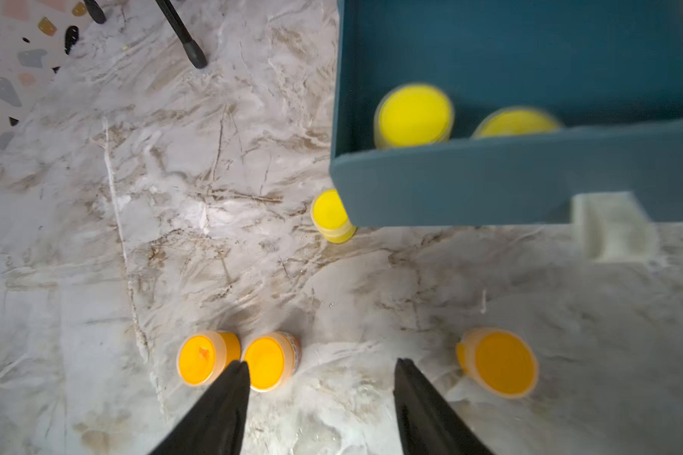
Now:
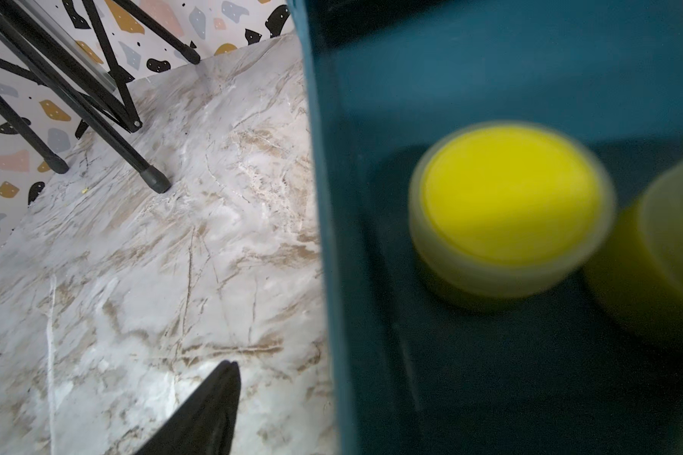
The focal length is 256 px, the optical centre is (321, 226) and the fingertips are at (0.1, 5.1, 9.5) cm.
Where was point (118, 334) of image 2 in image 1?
[163, 171]
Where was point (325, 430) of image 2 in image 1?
[300, 248]
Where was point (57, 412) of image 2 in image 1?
[120, 211]
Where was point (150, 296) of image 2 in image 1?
[188, 150]
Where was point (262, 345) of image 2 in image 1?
[268, 197]
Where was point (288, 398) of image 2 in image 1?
[281, 229]
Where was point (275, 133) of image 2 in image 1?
[305, 38]
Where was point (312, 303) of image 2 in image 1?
[307, 178]
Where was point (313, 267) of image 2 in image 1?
[313, 155]
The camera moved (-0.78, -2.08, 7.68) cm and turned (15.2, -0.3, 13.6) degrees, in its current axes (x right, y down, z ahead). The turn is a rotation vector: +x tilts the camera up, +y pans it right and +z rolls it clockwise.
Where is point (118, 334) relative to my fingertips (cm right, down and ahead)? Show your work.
In image 1: (163, 171)
Lens distortion: small, but non-square pixels can throw off triangulation
Depth ≈ 20.9 cm
Right of the camera ≈ -16.5 cm
Down from the camera ≈ 8.2 cm
Offset = (right, down, depth) − fingertips = (-16.5, 8.2, 20.9) − (0.1, 5.1, 9.5) = (-16.6, 3.1, 11.4) cm
Between the fingers? no
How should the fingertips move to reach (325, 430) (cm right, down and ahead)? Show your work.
In image 1: (300, 248)
Lens distortion: small, but non-square pixels can throw off triangulation
Depth ≈ 13.5 cm
Right of the camera ≈ 0.2 cm
Down from the camera ≈ 10.0 cm
Offset = (right, down, depth) − fingertips = (0.2, 10.0, 13.5) − (0.1, 5.1, 9.5) = (0.1, 4.9, 4.0) cm
Between the fingers? no
